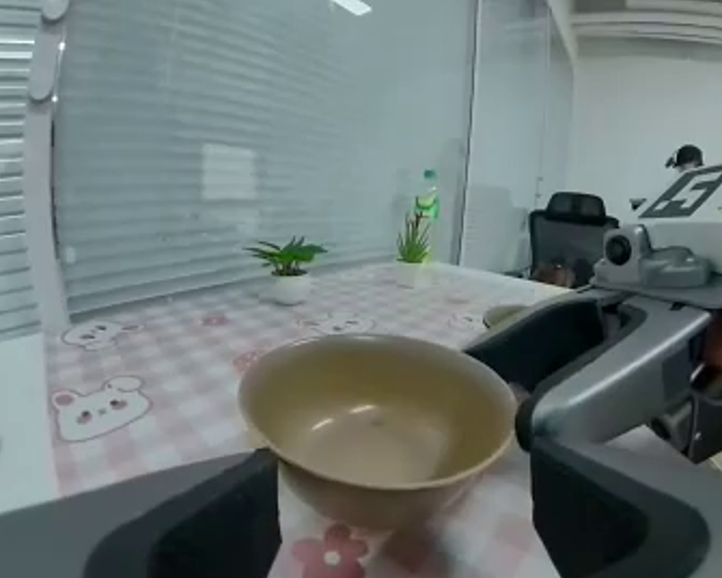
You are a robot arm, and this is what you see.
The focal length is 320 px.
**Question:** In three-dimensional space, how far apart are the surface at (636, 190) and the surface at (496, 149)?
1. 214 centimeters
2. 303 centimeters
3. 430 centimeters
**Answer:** 1. 214 centimeters

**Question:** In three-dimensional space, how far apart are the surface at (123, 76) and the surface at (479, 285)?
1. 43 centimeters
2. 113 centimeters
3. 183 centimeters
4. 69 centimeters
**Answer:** 4. 69 centimeters

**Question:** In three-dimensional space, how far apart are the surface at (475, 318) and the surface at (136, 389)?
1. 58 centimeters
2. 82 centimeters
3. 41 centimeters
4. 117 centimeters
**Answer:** 3. 41 centimeters

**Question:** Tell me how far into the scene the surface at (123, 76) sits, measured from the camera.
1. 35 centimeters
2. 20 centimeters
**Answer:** 1. 35 centimeters

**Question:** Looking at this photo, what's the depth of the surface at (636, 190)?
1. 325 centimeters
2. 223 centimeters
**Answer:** 2. 223 centimeters

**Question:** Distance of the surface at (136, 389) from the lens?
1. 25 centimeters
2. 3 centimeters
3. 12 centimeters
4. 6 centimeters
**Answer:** 1. 25 centimeters

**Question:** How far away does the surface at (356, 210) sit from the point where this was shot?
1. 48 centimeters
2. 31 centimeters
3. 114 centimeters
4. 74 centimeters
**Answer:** 4. 74 centimeters

